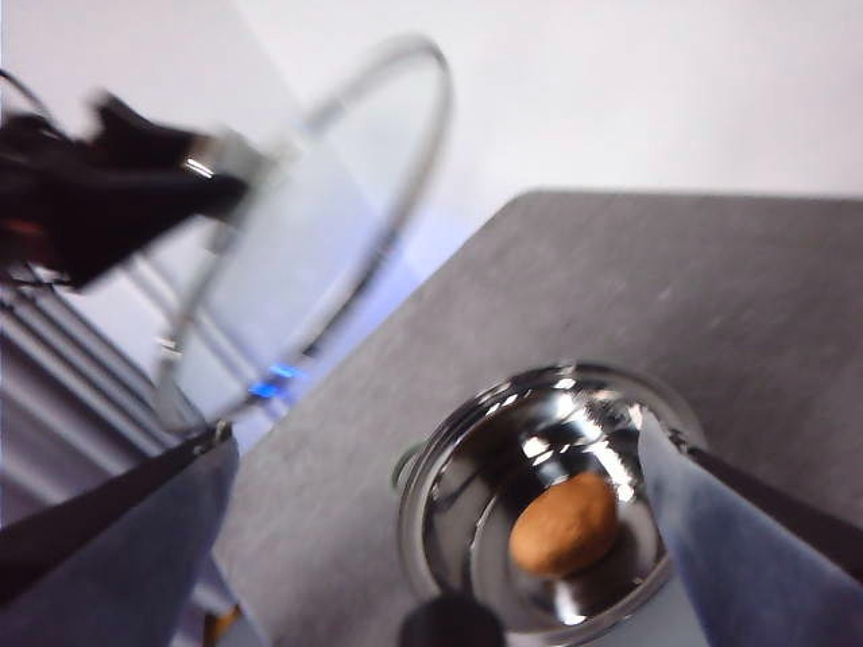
Is the open steamer near column 496, row 475 at a distance of at most 1.1m from the gripper's fingertips, in a straight line? Format: JSON
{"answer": true}
Would the fingertips end up short of the potato near column 567, row 525 if the gripper moved forward exactly 0.3m? Format: JSON
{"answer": false}
In the photo, do the fingertips sit to the right or to the left of the potato near column 567, row 525? Format: JSON
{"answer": "left"}
